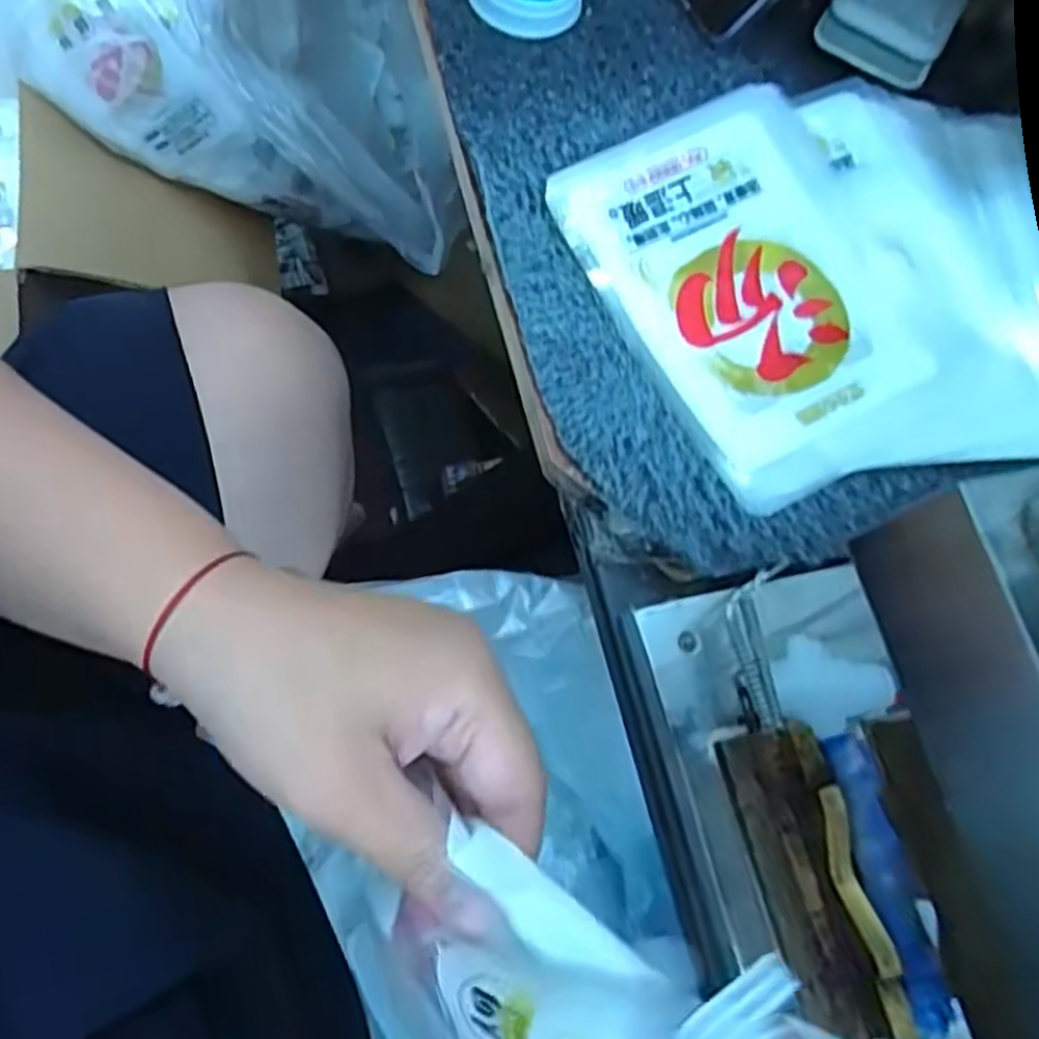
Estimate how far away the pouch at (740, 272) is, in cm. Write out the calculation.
Endpoints: (634, 139), (844, 476)
True span ≈ 18.7 cm
Span in pixels = sqrt((844 - 634)^2 + (476 - 139)^2) = 397 px
Focal length ≈ 840 px
Depth = focal length * true span / span in pixels = 840 * 18.7 / 397 = 39.6 cm
